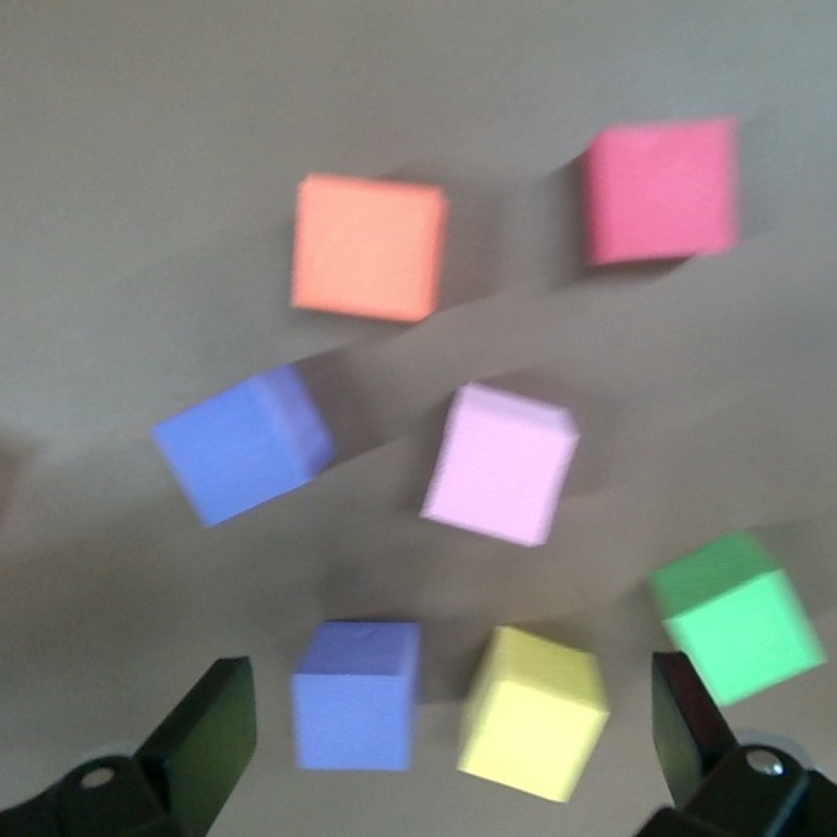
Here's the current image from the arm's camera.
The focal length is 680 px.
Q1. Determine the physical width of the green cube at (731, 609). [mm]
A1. 68

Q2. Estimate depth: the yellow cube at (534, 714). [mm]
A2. 369

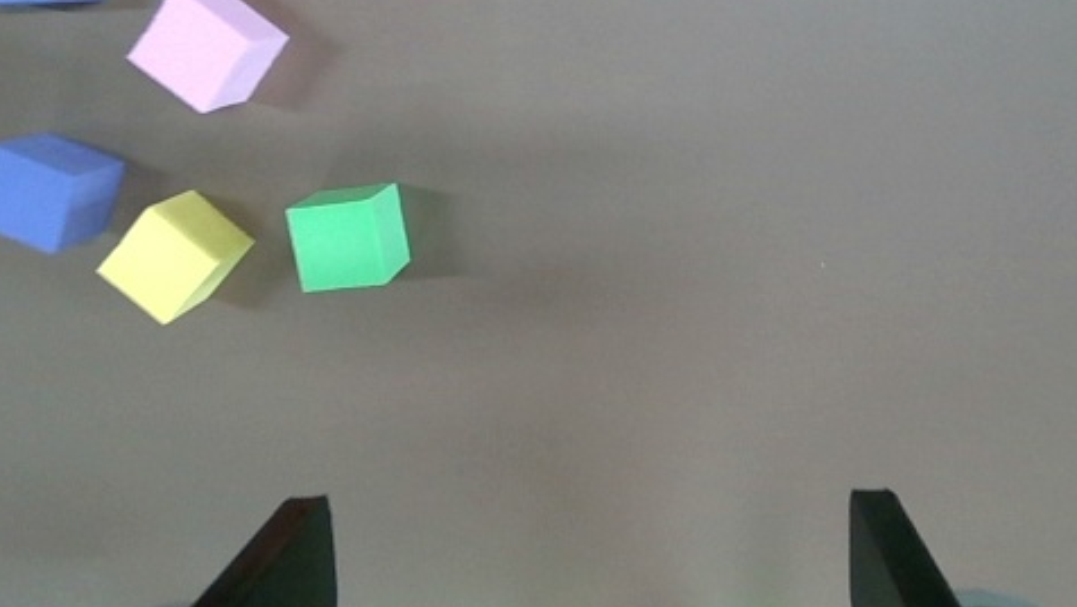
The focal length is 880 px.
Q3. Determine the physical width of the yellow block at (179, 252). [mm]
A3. 83

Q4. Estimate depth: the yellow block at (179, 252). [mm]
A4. 605

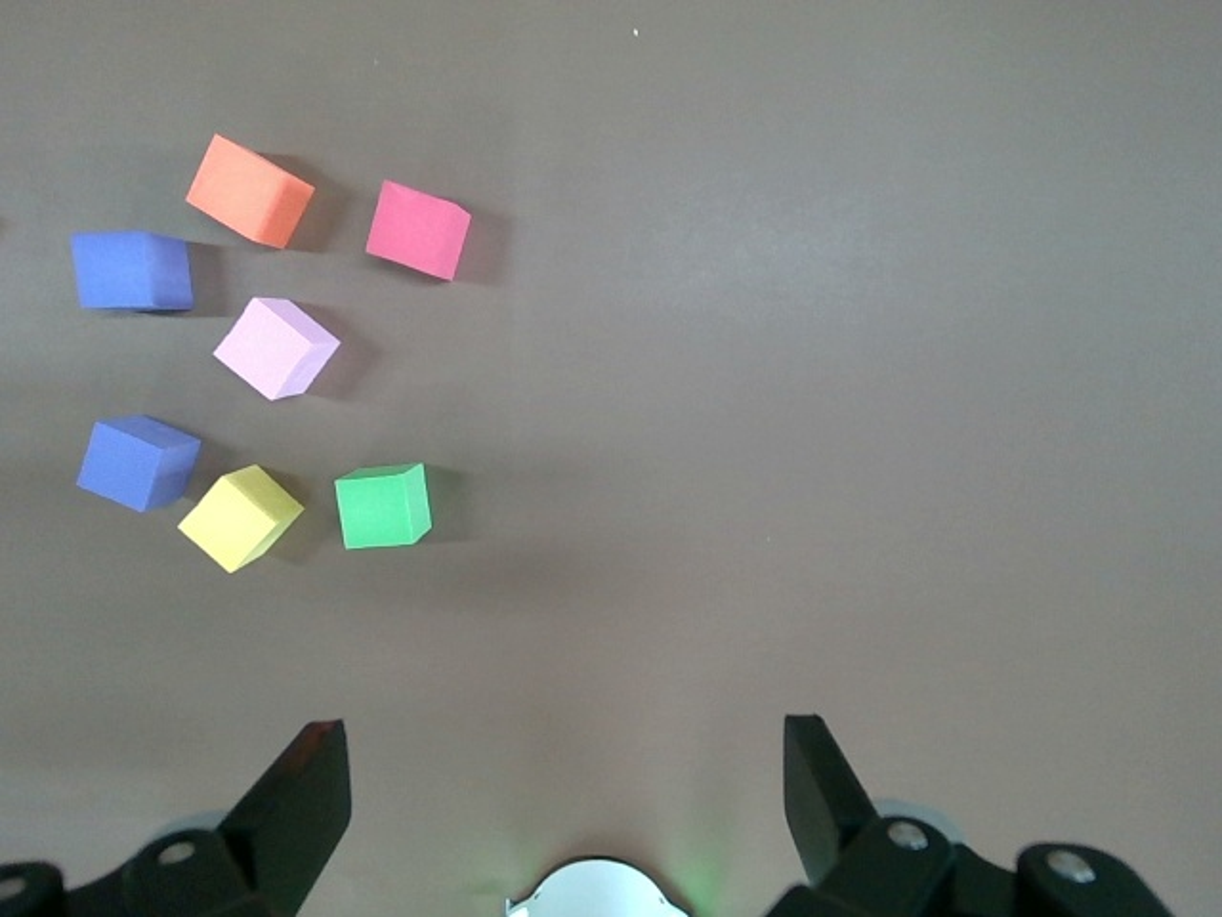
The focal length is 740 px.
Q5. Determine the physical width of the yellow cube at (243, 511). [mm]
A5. 81

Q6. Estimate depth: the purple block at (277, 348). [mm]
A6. 600

